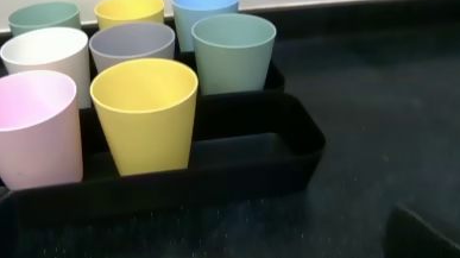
Input: Would the white cup at (50, 48) have a smaller row number than the pink cup at (20, 109) in an image array where row 0 is the top?
Output: Yes
Input: If a finger tracing straight across the picture must touch the yellow cup at (145, 88) before the white cup at (50, 48), does it start from the left or right?
Output: Right
Input: If y counts upward from the bottom of the image, does min(y of the white cup at (50, 48), y of the yellow cup at (145, 88)) equal the y of the white cup at (50, 48)?
Output: No
